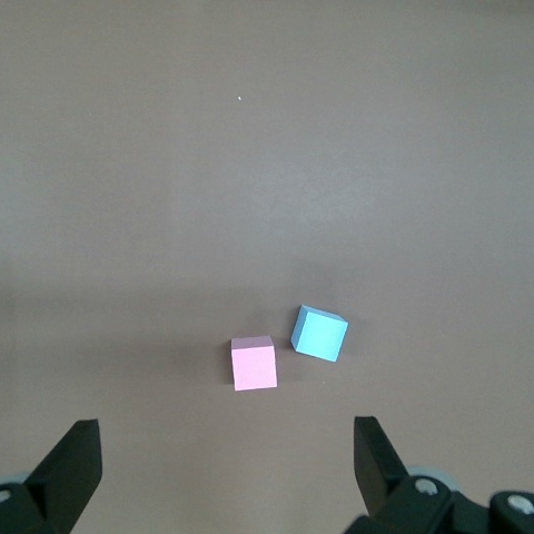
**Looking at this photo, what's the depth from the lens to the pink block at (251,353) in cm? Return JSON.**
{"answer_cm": 60.5}

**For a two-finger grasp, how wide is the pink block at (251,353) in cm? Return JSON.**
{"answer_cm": 5.9}

